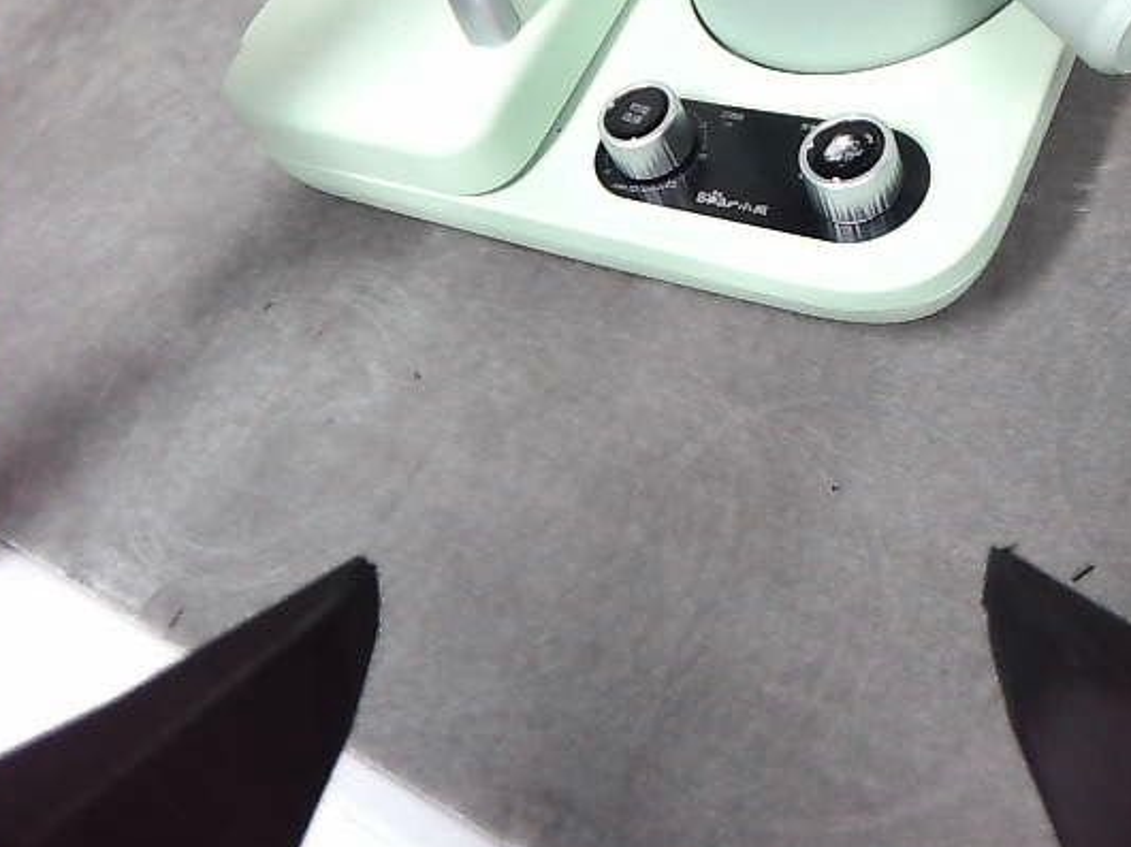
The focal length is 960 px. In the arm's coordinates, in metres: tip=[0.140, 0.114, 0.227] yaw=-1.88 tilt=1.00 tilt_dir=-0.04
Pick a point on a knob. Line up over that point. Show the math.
Knob: pixel (647, 129)
Where the gripper would land: (944, 818)
Gap right in the picture ≈ -0.065 m
Gap up in the picture ≈ 0.226 m
Picture right, in the arm's axes = (cos(yaw), sin(yaw)) = (cos(-1.88), sin(-1.88)) = (-0.304, -0.953)
Picture up, in the arm's axes = (-sin(yaw), cos(yaw)) = (0.953, -0.304)
Move = gap right * picture right + gap up * picture up = -0.065 * (-0.304, -0.953) + 0.226 * (0.953, -0.304) = (0.235, -0.007) m
Target = tip + move = (0.140, 0.114) + (0.235, -0.007) = (0.375, 0.107) m
Length of the move = sqrt(0.235^2 + (-0.007)^2) = 0.235 m
Lined up to begin with (within 0.02 m)? 0.235 >= 0.02, so no
